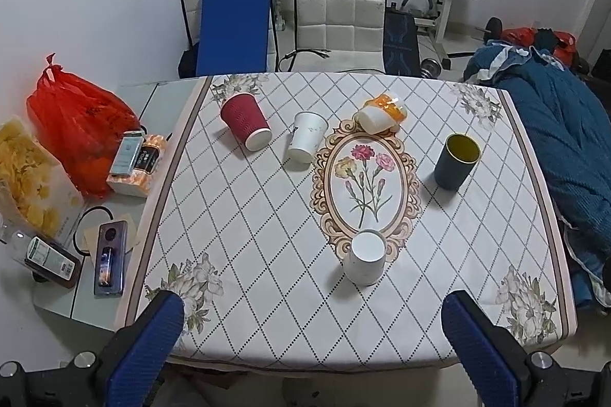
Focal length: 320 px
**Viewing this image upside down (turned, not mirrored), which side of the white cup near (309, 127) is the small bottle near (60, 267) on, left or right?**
right

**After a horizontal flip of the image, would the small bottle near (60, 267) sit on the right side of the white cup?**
yes

